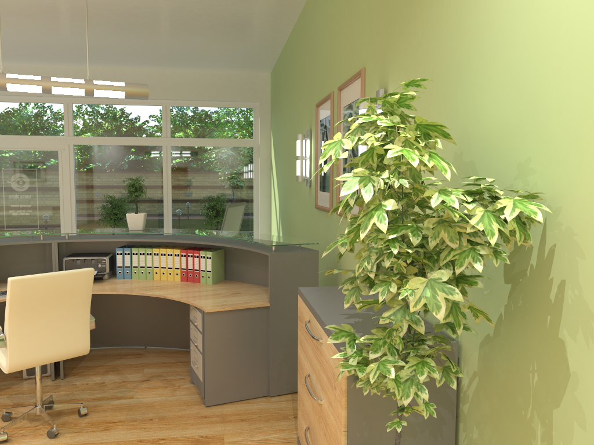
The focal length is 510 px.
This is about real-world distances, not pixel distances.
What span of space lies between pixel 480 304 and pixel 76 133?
8.52 meters

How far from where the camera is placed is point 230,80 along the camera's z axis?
9.08 metres

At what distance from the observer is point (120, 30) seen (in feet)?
21.6

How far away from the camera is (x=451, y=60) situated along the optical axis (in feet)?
6.86

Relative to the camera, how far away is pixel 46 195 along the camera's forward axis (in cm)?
890

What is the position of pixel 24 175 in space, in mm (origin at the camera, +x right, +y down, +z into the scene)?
(-4671, -801, 8824)

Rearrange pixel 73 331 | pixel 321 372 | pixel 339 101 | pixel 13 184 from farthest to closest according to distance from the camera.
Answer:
1. pixel 13 184
2. pixel 339 101
3. pixel 73 331
4. pixel 321 372

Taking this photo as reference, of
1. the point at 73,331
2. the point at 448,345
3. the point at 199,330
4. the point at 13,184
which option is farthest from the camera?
the point at 13,184

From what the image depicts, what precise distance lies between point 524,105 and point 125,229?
3982 mm

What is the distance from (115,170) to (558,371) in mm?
8655

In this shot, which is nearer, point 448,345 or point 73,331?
point 448,345

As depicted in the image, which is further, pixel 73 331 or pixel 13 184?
pixel 13 184

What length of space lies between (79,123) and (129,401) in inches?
256

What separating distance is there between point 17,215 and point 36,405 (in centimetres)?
645

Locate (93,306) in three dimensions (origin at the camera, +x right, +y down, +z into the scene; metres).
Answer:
(-1.92, 0.79, 4.85)

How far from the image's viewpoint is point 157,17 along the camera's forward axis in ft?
19.7

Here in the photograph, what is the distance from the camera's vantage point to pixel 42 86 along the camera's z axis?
3.80 meters

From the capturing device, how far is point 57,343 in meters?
3.20

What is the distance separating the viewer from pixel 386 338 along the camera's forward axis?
1552 millimetres

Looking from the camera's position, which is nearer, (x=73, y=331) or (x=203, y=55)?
(x=73, y=331)

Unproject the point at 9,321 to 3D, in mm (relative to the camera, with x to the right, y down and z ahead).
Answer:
(-1663, 575, 2976)

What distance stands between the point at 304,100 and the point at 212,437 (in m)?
3.65

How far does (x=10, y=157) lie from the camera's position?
28.8 feet
